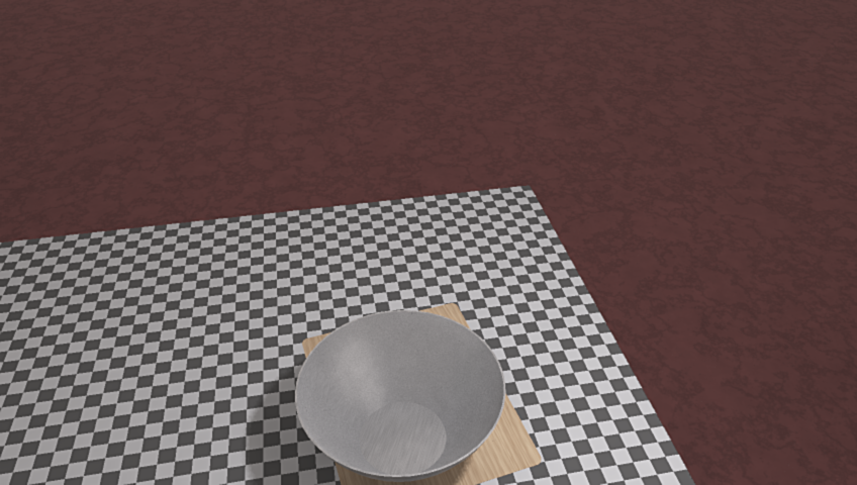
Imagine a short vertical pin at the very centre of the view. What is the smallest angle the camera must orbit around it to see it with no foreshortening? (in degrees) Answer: 38
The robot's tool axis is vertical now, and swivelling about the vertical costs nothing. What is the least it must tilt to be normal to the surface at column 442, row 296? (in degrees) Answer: 0
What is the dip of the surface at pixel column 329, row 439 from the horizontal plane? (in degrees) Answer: 57
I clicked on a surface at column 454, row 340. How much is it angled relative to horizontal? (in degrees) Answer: 63
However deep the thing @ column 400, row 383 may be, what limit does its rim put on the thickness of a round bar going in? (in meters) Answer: 0.242
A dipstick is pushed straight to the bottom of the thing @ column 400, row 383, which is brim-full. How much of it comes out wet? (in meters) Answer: 0.105
